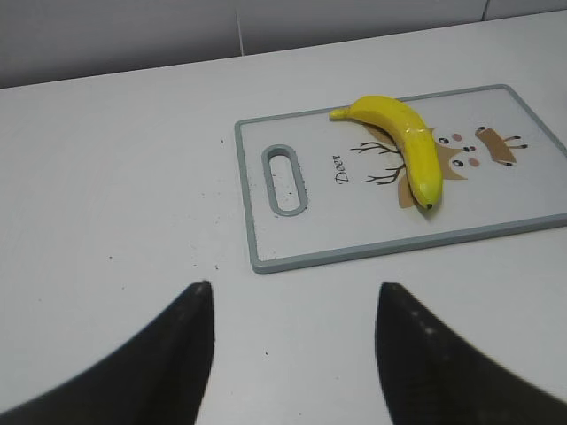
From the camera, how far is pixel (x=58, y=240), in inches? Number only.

17.9

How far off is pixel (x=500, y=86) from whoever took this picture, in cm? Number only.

59.0

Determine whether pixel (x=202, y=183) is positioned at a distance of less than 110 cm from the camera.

yes

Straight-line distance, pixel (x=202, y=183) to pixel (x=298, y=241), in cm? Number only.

14.0

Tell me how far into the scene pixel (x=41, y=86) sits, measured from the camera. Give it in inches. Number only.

25.6

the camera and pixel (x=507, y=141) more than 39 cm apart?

yes

